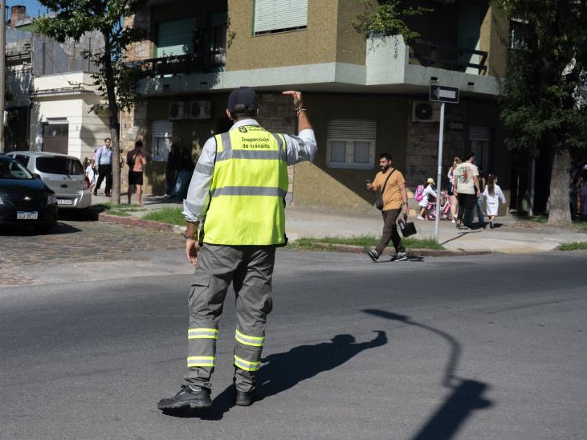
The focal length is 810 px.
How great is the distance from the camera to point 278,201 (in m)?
5.00

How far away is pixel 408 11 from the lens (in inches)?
814

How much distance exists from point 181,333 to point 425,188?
15.1 meters

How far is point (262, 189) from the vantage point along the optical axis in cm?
494

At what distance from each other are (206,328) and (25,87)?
31284 millimetres

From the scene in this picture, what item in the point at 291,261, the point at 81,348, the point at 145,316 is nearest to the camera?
the point at 81,348

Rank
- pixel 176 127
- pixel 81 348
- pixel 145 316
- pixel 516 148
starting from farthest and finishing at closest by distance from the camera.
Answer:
pixel 176 127 > pixel 516 148 > pixel 145 316 > pixel 81 348

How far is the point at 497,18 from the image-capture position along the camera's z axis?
2196 cm

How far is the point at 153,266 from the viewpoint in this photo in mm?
11648

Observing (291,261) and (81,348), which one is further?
(291,261)

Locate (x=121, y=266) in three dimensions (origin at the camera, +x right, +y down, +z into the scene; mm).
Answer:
(-2422, 651, 11432)

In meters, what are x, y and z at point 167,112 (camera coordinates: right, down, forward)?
(-4.16, -3.54, 26.75)

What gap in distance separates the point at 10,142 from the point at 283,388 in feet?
105

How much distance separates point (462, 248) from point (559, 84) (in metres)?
6.01

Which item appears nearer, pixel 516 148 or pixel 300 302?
pixel 300 302

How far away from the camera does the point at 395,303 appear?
8.87 metres

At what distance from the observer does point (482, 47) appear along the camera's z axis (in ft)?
71.9

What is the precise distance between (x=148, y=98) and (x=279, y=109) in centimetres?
636

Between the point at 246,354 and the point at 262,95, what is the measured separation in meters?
18.8

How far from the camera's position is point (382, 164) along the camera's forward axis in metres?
13.2

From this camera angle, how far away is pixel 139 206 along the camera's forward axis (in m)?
21.0

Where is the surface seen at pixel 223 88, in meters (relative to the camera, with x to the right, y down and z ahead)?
(-1.98, -3.72, 22.95)
